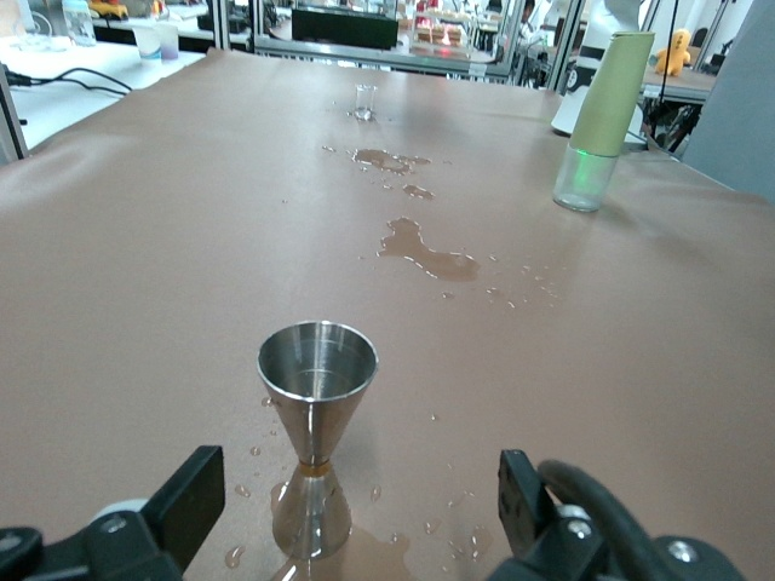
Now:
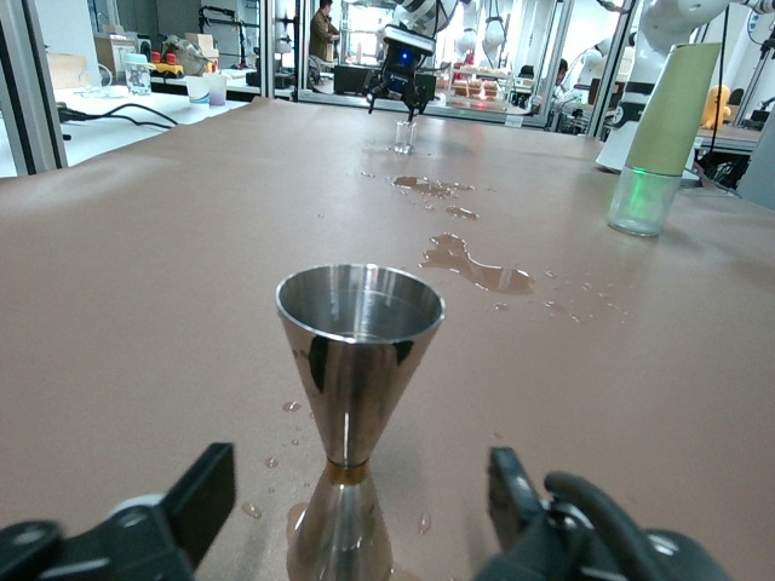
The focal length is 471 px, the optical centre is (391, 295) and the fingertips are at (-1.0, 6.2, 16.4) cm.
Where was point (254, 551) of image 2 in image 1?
[248, 522]
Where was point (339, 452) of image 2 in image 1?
[307, 460]
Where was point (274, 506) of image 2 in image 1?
[260, 487]
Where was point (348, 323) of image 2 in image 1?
[309, 364]
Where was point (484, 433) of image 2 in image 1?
[426, 416]
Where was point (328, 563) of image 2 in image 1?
[303, 530]
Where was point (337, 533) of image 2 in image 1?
[308, 510]
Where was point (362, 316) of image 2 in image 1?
[320, 357]
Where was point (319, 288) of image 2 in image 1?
[284, 343]
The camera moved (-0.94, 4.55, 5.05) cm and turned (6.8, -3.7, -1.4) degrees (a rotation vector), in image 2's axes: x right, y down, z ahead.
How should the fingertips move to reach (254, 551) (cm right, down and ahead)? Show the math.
Match in image 1: (248, 522)
Lens distortion: small
With the camera's turn undone = (248, 522) rotated by (-6.8, 3.7, 1.4) degrees = (266, 587)
Shift in y = 587 - 551 = 36 px
Pixels from centre = 587 - 295 = 292 px
Depth = (focal length * move down - pixels from centre * move ahead) / shift = (471 * 4.55 - 292 * 5.05) / 36 = (2143.05 - 1474.6) / 36 = 668.45 / 36 = 18.6 cm
Right of the camera = (x - centre x) * depth / focal length = (254 - 391) * 18.6 / 471 = -5.4 cm
Down from the camera = (y - centre y) * depth / focal length = (551 - 295) * 18.6 / 471 = 10.1 cm
Offset = (right, down, depth) - fingertips = (-5.4, 10.1, 18.6) - (-1.0, 6.2, 16.4) = (-4.4, 3.9, 2.2) cm
Is that point where the fingertips would close? no
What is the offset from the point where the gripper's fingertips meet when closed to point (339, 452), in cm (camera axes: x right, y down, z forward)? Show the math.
Match in image 1: (307, 460)
Lens distortion: small
With the camera's turn undone = (307, 460) rotated by (-6.8, 3.7, 1.4) degrees = (330, 522)
Shift in y = 522 - 452 = 70 px
Pixels from centre = 522 - 295 = 227 px
Depth = (focal length * move down - pixels from centre * move ahead) / shift = (471 * 4.55 - 227 * 5.05) / 70 = (2143.05 - 1146.35) / 70 = 996.7 / 70 = 14.2 cm
Right of the camera = (x - centre x) * depth / focal length = (339 - 391) * 14.2 / 471 = -1.6 cm
Down from the camera = (y - centre y) * depth / focal length = (452 - 295) * 14.2 / 471 = 4.7 cm
Offset = (right, down, depth) - fingertips = (-1.6, 4.7, 14.2) - (-1.0, 6.2, 16.4) = (-0.6, -1.5, -2.2) cm
Is that point where the fingertips would close? maybe
